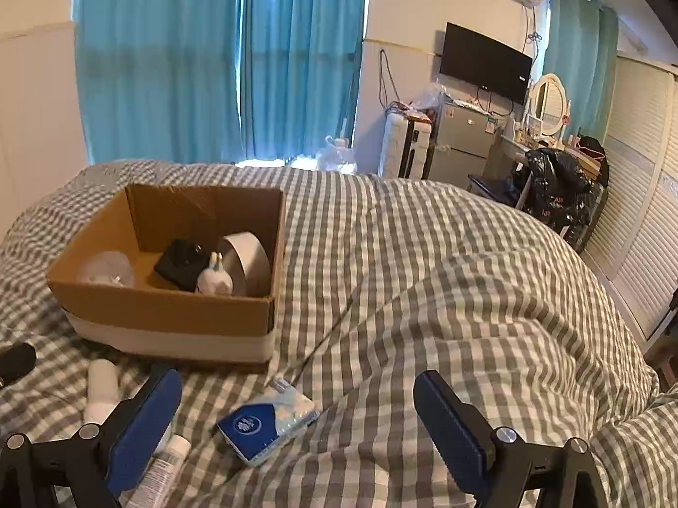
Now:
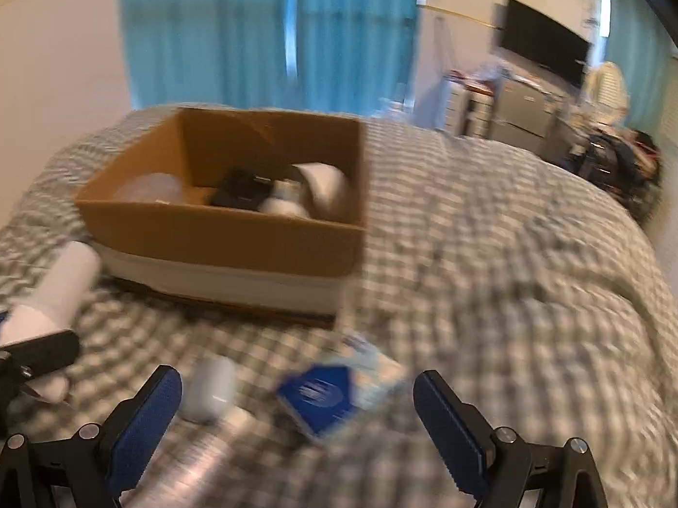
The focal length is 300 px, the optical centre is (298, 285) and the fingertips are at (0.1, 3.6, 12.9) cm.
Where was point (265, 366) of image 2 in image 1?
[209, 406]
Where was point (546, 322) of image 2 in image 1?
[439, 357]
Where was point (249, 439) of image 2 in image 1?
[200, 463]
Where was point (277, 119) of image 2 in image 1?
[212, 194]
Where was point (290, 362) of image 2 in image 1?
[229, 402]
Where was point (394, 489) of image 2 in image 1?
[307, 494]
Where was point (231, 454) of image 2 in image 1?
[185, 476]
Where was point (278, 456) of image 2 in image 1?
[223, 476]
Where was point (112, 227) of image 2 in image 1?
[78, 302]
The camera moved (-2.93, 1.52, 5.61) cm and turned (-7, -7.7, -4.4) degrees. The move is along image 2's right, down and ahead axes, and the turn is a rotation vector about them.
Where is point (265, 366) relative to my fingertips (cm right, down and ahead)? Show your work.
In image 1: (209, 406)
Lens distortion: too large to triangulate
Depth by eye: about 22.3 cm
Right of the camera: about -2.5 cm
Down from the camera: about 6.2 cm
From the fingertips = (right, down, depth) - fingertips = (-2.5, 6.2, 22.3) - (0.1, 3.6, 12.9) = (-2.6, 2.6, 9.4) cm
Between the fingers? no
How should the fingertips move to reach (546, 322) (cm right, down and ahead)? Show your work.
In image 1: (439, 357)
Lens distortion: too large to triangulate
Depth by eye: about 14.5 cm
Right of the camera: about 16.2 cm
Down from the camera: about 2.4 cm
From the fingertips = (right, down, depth) - fingertips = (16.2, 2.4, 14.5) - (0.1, 3.6, 12.9) = (16.1, -1.2, 1.6) cm
Between the fingers? no
